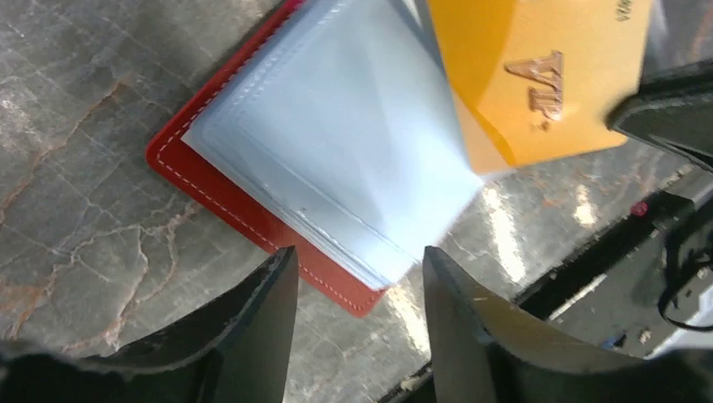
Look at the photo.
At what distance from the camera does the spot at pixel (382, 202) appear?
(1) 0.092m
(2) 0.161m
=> 2
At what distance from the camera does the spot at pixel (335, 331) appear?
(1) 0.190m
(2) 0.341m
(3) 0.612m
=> 1
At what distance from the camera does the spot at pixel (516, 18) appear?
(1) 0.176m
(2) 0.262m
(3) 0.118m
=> 3
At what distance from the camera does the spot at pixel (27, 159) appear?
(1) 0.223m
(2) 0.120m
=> 2
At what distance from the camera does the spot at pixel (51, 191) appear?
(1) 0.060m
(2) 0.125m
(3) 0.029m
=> 2
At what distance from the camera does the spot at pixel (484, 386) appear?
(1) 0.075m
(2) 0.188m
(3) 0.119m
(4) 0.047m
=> 1
